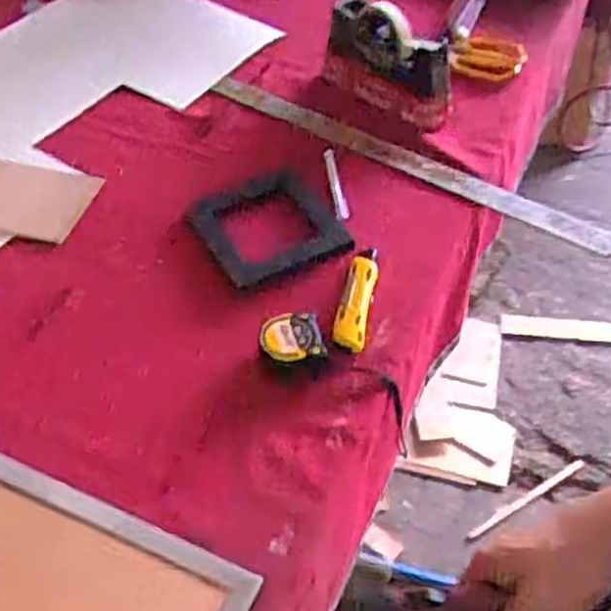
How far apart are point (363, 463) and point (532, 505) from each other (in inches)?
34.39

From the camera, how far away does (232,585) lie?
66.5cm

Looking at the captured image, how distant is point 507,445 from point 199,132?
0.945m

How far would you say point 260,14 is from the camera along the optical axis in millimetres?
1257

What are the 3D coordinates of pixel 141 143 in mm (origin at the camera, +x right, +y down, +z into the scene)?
(-220, -218, 1073)

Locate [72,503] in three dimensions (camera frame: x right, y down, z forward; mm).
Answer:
(-202, 173, 705)

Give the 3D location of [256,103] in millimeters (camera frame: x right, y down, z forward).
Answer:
(-68, -279, 1092)

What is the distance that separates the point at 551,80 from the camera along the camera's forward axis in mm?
1305

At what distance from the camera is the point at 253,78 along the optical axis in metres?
1.212

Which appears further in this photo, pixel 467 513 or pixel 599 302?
pixel 599 302

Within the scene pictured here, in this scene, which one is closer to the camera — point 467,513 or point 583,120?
point 467,513

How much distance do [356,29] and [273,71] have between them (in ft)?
0.628

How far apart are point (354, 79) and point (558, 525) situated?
2.392 ft

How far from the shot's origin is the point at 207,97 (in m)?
1.073

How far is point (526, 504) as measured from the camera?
5.003ft

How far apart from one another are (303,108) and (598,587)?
747 millimetres

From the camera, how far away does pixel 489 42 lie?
3.763 ft

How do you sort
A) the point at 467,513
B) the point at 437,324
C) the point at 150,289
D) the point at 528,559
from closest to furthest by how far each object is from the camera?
the point at 528,559
the point at 150,289
the point at 437,324
the point at 467,513

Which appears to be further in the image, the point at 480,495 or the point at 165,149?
the point at 480,495

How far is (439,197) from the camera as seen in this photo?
100.1 centimetres

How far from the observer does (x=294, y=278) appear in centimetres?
92.2

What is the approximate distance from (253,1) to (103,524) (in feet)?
2.894

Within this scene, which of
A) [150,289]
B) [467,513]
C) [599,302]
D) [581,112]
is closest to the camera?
[150,289]
